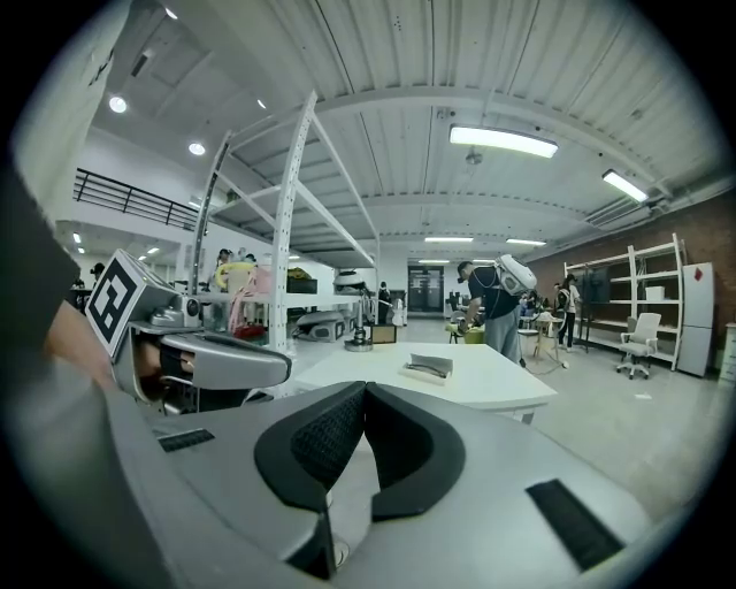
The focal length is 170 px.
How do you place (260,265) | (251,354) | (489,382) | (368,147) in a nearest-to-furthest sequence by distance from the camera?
1. (251,354)
2. (489,382)
3. (260,265)
4. (368,147)

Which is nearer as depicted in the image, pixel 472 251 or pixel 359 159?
pixel 359 159

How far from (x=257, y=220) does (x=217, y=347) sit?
100.5 centimetres

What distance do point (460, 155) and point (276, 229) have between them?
2.58 m

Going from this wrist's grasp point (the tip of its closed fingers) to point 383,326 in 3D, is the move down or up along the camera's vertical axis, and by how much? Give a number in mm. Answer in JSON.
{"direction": "down", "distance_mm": 131}

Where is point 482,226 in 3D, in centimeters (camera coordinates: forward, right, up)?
(380.2, 289.8, 172.4)

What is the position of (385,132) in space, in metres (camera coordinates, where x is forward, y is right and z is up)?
(1.583, 0.197, 1.869)

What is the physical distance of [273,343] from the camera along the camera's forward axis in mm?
496

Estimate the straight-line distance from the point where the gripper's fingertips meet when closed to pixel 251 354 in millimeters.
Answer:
86

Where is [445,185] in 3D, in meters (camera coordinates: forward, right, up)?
(2.498, 1.288, 1.810)

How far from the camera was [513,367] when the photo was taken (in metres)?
0.53

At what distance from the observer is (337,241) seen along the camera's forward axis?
1.27 meters

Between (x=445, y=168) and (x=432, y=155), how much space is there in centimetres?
34.3

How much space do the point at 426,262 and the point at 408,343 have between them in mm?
4316

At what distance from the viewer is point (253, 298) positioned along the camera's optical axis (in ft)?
1.79

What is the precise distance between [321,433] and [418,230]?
4914 mm

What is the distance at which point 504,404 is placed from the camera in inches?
13.43

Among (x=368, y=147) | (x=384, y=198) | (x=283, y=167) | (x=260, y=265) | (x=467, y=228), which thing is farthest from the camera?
(x=467, y=228)

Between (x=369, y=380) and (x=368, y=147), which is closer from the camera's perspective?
(x=369, y=380)

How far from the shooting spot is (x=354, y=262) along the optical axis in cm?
195.0

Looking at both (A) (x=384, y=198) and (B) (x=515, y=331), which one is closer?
(B) (x=515, y=331)

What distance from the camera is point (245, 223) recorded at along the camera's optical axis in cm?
86.1

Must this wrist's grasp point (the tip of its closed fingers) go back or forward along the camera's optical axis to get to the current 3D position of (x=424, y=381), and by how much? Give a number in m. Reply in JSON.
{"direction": "forward", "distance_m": 0.395}

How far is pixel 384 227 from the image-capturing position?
433.9cm

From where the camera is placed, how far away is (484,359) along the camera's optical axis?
2.162 feet

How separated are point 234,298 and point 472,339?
2021 mm

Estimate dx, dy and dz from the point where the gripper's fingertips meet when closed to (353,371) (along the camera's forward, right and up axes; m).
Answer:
(0.488, -0.048, -0.227)
